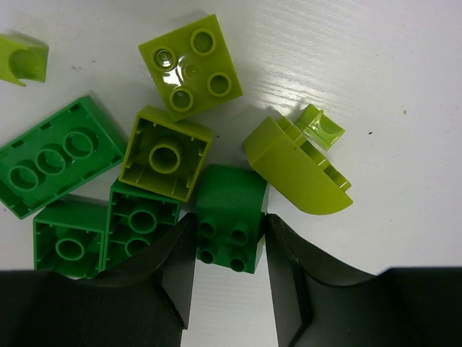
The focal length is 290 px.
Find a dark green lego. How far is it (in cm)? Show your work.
Position in the image: (232, 196)
Endpoints: (226, 266), (234, 167)
Size in the image = sqrt((234 - 226)**2 + (266 - 167)**2) = 99 px
Physical size ~ 4.8 cm
Distance = focal length * physical size / size in the image = 290 * 4.8 / 99 = 14.1 cm
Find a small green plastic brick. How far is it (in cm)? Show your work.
Position in the image: (188, 61)
Endpoints: (156, 84), (228, 54)
Size in the image = sqrt((228 - 156)**2 + (84 - 54)**2) = 78 px
Physical size ~ 3.0 cm
Distance = focal length * physical size / size in the image = 290 * 3.0 / 78 = 11.2 cm
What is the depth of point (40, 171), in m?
0.130
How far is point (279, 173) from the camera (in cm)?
11.8
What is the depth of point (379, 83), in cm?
13.5
